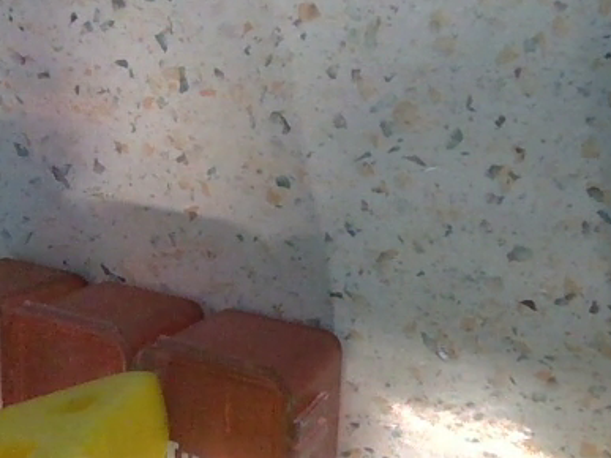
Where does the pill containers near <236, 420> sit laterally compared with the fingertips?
Close to 2.4 cm to the left.
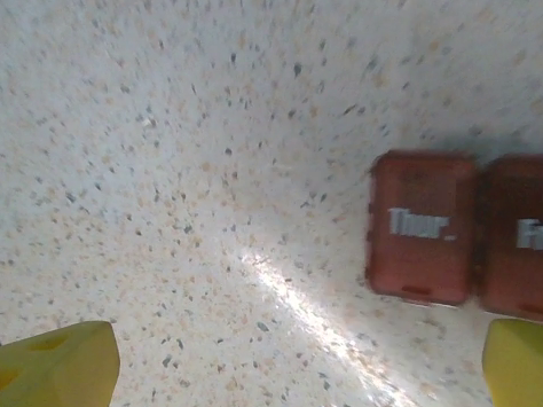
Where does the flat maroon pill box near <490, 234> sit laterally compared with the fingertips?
Close to 4.9 cm to the right.
